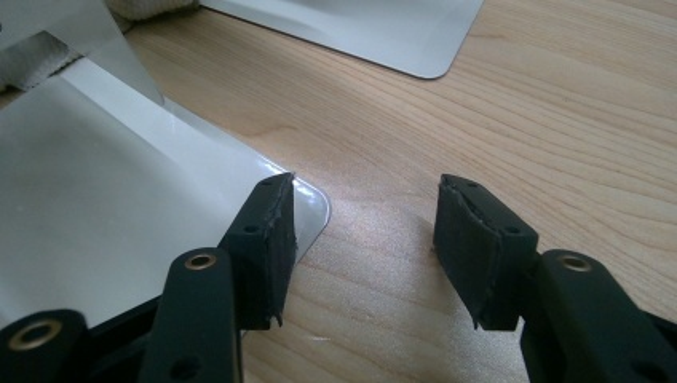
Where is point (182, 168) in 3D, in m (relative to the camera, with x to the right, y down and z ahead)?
(-0.056, -0.008, 0.125)

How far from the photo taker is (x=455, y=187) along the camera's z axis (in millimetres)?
86

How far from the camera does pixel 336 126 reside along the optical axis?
0.438 ft

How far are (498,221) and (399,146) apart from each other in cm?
6.3

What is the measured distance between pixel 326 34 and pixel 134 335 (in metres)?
0.141

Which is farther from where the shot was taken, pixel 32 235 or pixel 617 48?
pixel 617 48

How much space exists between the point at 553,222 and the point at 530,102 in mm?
53

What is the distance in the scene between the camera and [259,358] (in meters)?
0.094

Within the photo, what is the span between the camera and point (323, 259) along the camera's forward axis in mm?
107

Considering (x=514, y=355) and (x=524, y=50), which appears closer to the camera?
(x=514, y=355)

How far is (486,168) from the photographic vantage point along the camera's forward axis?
0.123 metres

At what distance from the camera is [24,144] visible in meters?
0.132

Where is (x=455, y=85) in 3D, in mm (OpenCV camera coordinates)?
(49, -44, 144)

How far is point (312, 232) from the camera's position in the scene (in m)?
0.111

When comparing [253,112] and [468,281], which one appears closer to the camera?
[468,281]

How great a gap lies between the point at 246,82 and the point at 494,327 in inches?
5.02

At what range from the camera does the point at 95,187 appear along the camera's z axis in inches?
4.79
